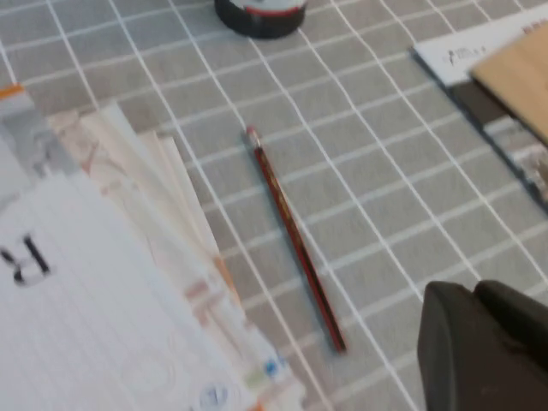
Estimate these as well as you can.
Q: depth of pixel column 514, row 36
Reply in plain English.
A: About 0.462 m.
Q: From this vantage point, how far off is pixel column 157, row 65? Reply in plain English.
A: The depth is 0.411 m.
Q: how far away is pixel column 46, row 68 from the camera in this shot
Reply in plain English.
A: Somewhere near 0.400 m.
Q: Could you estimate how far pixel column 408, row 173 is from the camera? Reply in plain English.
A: It's roughly 0.384 m from the lens.
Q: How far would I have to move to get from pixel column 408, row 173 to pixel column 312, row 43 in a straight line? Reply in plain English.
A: I get 0.143 m.
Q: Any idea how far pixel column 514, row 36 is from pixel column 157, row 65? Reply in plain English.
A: 0.309 m
